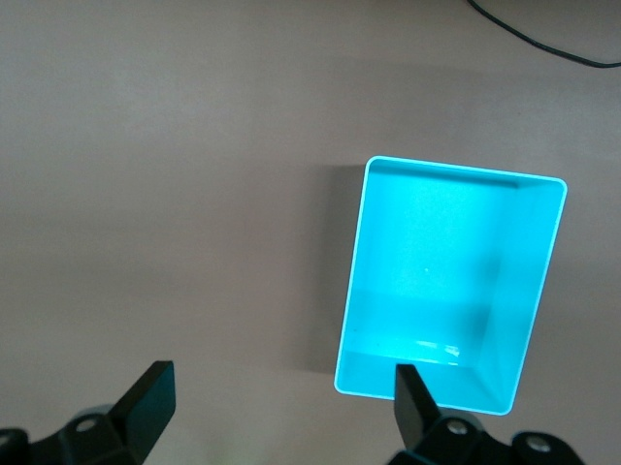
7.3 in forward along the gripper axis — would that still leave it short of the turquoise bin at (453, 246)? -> yes
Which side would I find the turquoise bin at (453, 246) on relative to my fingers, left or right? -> right
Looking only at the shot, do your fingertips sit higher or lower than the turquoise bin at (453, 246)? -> lower
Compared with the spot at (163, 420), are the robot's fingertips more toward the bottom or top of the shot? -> top
